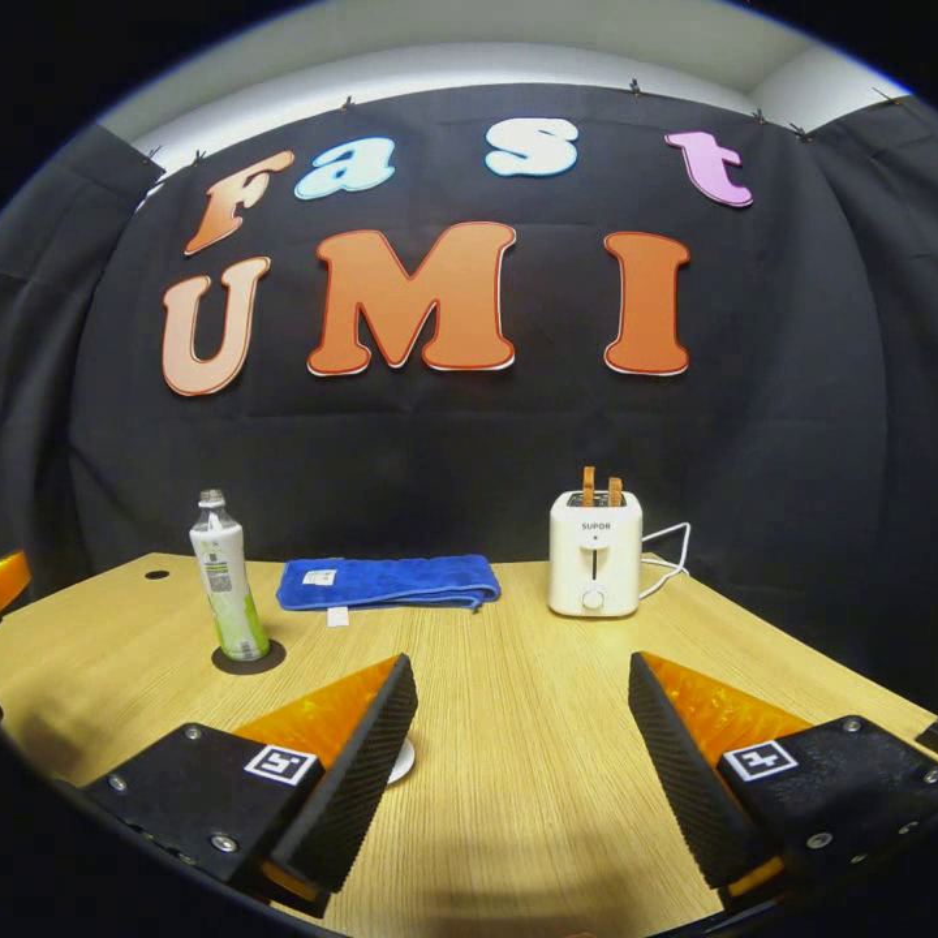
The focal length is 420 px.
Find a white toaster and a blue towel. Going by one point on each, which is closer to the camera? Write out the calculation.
White toaster: pixel (592, 536), depth ≈ 54.6 cm
Blue towel: pixel (440, 581), depth ≈ 64.1 cm
Depths: 54.6 < 64.1
Closer: white toaster
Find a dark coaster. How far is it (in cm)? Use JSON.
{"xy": [227, 662], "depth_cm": 35.5}
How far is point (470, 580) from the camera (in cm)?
65.6
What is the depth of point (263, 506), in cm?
72.2
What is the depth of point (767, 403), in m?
0.73
